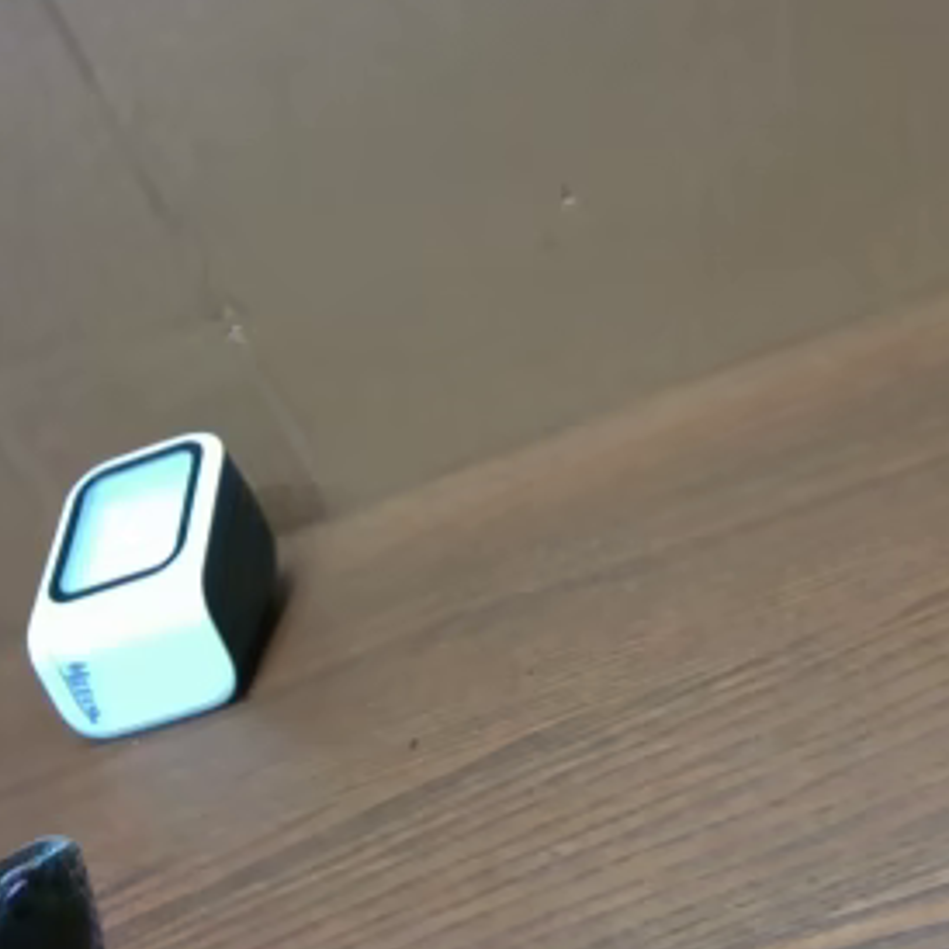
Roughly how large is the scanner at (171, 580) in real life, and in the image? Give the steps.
Real span ≈ 11.5 cm
Edges: (30, 624), (275, 549)
Span in pixels = √((275 - 30)² + (624 - 549)²) = 256 px
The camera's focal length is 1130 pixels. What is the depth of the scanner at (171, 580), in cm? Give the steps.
Depth = focal length · real span / span in pixels = 1130 · 11.5 / 256 = 50.8 cm
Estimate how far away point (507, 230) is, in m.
0.597
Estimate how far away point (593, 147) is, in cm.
58.1
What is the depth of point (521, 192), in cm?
58.8
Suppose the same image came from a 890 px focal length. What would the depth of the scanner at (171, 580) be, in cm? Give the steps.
Depth = focal length · real span / span in pixels = 890 · 11.5 / 256 = 40.0 cm
